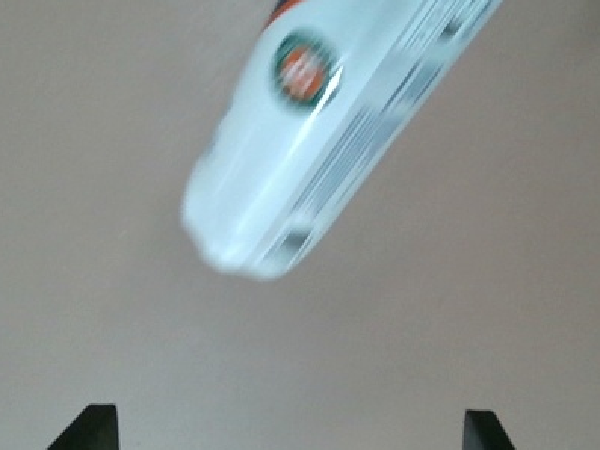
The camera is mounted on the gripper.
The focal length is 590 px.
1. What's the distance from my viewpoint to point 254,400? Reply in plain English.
The depth is 489 mm.
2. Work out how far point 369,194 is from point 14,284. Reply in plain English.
Roughly 291 mm in a straight line.
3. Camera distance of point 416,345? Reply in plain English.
405 mm from the camera.
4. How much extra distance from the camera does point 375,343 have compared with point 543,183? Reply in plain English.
Around 108 mm, I think.
